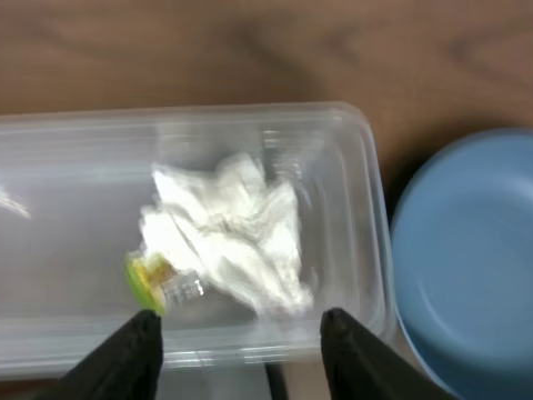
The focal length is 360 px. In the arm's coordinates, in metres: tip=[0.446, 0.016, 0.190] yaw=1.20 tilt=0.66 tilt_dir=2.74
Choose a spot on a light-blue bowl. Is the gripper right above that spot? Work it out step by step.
Light-blue bowl: pixel (491, 235)
Going straight down, the gripper lands at: (230, 296)
Error right in the picture ≈ 0.215 m
Error up in the picture ≈ 0.049 m
Picture right, in the arm's axes = (cos(yaw), sin(yaw)) = (cos(1.20), sin(1.20)) = (0.362, 0.932)
Picture up, in the arm's axes = (-sin(yaw), cos(yaw)) = (-0.932, 0.362)
Move = error right × picture right + error up × picture up = 0.215 × (0.362, 0.932) + 0.049 × (-0.932, 0.362) = (0.032, 0.218) m
Target = tip + move = (0.446, 0.016) + (0.032, 0.218) = (0.478, 0.234) m
Distance to move = √(0.032² + 0.218²) = 0.220 m
Lined up (within 0.02 m)? 0.220 ≥ 0.02, so no
